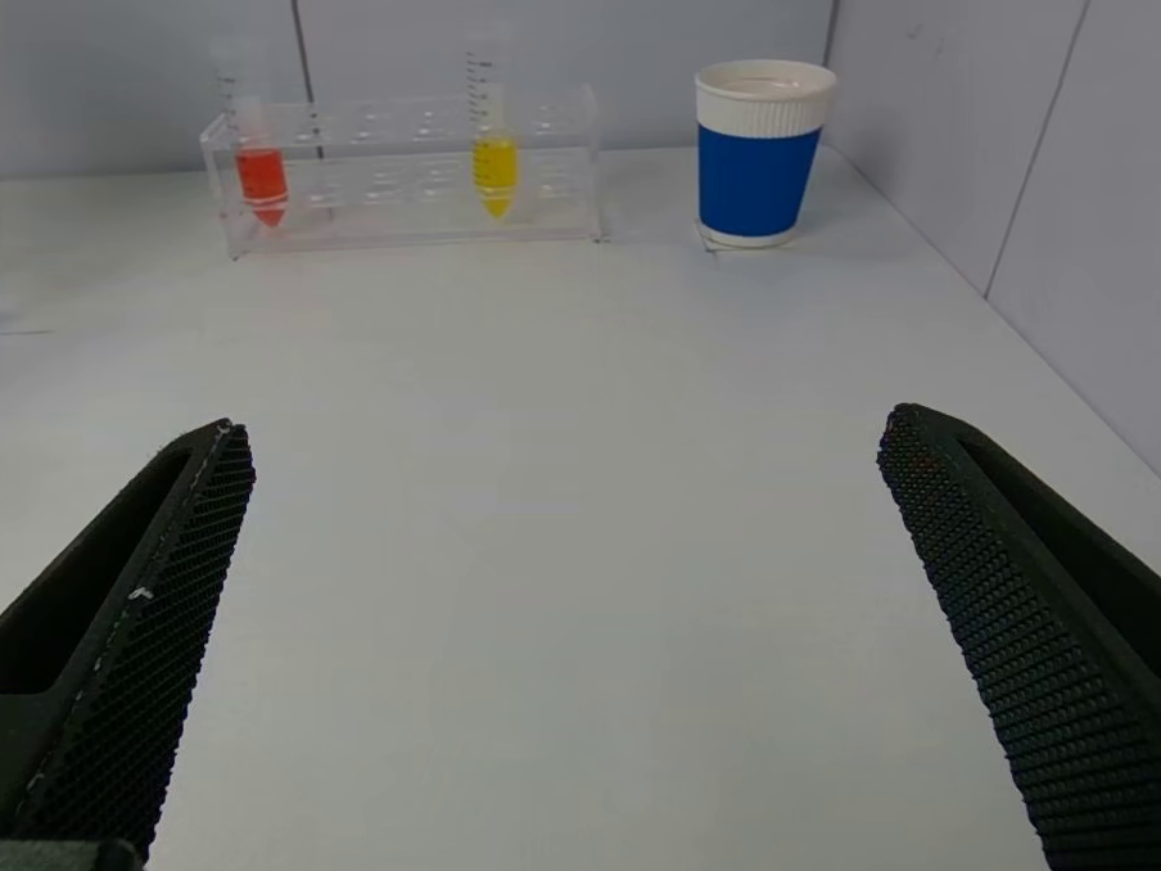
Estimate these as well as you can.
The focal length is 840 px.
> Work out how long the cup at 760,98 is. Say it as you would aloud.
One hundred nine millimetres.
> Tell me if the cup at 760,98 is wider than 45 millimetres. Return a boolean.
True
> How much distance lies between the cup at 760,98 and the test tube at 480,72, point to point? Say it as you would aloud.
One hundred fifty-nine millimetres.
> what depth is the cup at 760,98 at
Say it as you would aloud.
Four hundred thirty-nine millimetres.
